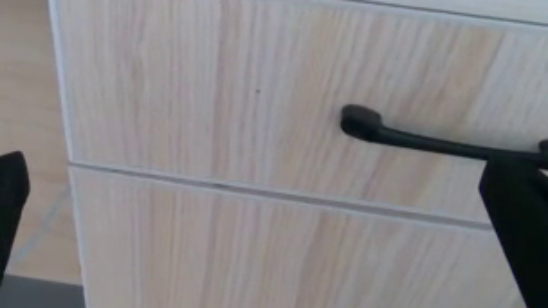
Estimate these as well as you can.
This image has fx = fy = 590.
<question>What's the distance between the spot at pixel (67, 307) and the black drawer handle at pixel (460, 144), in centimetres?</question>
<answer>~109.8 centimetres</answer>
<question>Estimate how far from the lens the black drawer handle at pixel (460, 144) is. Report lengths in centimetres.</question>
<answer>~32.3 centimetres</answer>
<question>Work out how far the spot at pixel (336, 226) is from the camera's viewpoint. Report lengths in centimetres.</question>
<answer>~38.9 centimetres</answer>
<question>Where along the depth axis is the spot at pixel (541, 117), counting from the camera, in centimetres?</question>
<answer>~32.5 centimetres</answer>
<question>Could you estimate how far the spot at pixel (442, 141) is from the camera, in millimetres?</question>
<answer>~321 millimetres</answer>
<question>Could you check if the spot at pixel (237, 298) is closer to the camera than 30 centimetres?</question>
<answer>no</answer>
